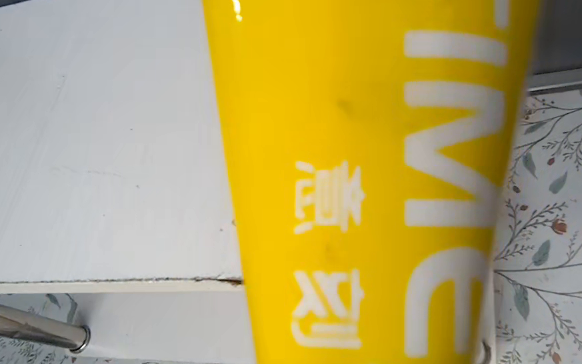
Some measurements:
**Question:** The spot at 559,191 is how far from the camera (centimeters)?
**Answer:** 46.6 centimeters

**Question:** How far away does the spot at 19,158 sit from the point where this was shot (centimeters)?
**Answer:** 28.2 centimeters

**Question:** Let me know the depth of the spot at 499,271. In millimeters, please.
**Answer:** 461 millimeters

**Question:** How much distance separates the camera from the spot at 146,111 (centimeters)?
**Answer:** 25.5 centimeters

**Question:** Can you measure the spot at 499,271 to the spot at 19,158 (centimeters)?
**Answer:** 43.1 centimeters

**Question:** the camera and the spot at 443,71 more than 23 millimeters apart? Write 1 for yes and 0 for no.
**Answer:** 1

